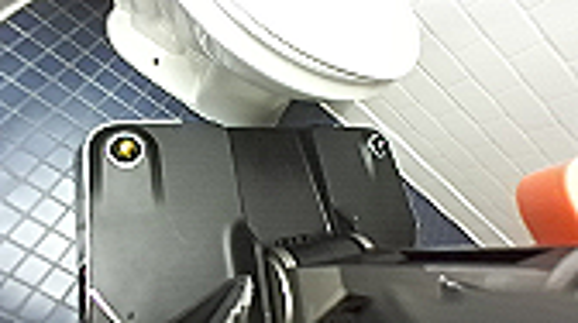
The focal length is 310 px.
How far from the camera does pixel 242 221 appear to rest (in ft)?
1.75

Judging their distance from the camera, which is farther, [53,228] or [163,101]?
[163,101]

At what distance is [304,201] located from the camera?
0.65 meters

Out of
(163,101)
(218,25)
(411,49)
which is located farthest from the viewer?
(163,101)

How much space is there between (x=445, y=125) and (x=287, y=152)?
64.7 cm

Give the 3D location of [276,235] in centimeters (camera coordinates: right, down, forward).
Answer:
(-1.4, 12.6, 59.3)

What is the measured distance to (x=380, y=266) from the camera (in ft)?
1.04

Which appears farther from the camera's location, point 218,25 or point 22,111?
point 22,111

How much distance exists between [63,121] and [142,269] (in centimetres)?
45.5

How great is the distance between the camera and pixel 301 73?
1.624ft

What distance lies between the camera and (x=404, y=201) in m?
0.75

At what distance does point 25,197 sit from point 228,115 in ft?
1.59

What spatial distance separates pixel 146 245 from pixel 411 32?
60.8 centimetres

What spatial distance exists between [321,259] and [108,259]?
304 mm

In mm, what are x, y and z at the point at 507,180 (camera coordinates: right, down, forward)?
(801, 38, 1099)

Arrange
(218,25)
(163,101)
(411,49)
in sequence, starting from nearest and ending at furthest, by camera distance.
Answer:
(218,25)
(411,49)
(163,101)

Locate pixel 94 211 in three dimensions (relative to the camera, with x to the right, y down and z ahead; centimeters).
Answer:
(-27.5, 6.0, 44.6)

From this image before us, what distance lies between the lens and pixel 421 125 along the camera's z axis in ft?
3.51

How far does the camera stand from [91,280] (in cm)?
40.7

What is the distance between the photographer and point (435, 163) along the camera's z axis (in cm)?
119.4

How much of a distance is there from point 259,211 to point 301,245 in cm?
13.5

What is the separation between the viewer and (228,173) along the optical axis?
0.56 m
